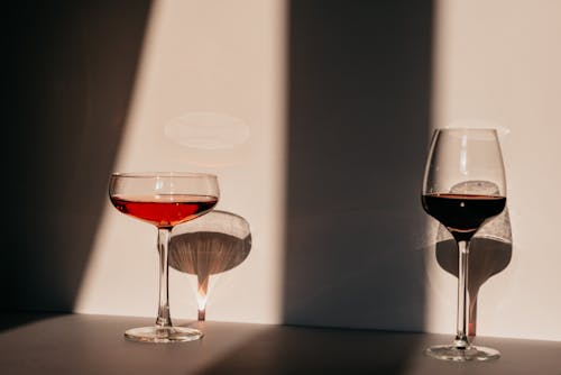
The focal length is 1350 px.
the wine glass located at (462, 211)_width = 6.7 cm
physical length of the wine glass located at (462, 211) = 19.8 cm
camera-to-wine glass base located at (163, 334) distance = 122.0 cm
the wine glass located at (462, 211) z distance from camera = 114.4 cm
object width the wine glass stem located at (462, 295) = 0.8 cm
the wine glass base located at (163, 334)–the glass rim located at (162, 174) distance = 18.2 cm
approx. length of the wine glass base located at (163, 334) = 7.0 cm
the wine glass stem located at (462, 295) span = 9.3 cm
